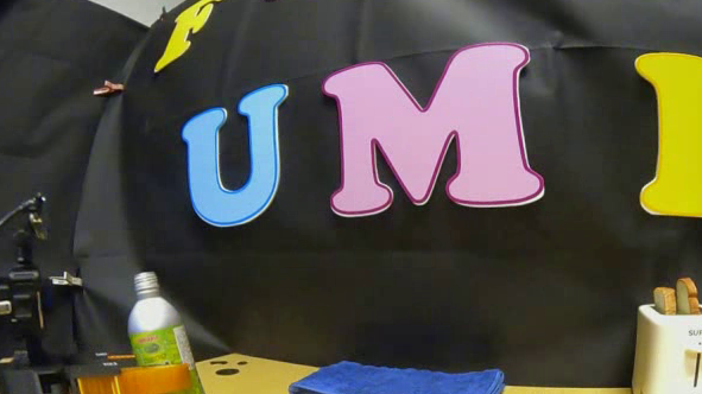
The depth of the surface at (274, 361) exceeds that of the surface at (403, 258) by 17.7 centimeters.
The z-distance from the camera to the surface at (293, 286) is 81.8 centimeters.
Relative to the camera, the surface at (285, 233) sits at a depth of 82.8 centimeters.
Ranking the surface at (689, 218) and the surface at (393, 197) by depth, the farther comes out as the surface at (393, 197).
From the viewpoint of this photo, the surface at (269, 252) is 85.5 centimeters away.
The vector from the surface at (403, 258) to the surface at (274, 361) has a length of 47.2 centimeters.
